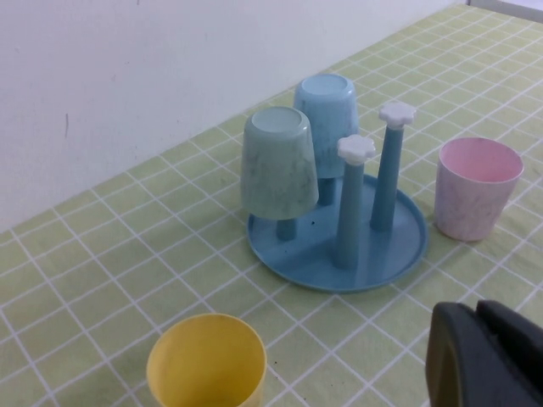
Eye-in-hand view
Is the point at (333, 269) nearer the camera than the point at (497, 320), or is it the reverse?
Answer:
The point at (497, 320) is nearer.
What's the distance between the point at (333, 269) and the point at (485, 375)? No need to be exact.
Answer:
I'd say 42 cm.
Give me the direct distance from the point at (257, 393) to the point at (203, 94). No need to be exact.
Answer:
Estimated: 46 cm.
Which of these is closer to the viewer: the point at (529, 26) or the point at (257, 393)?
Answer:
It looks like the point at (257, 393) is nearer.
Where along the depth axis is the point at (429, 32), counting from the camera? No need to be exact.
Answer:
95 cm or so.
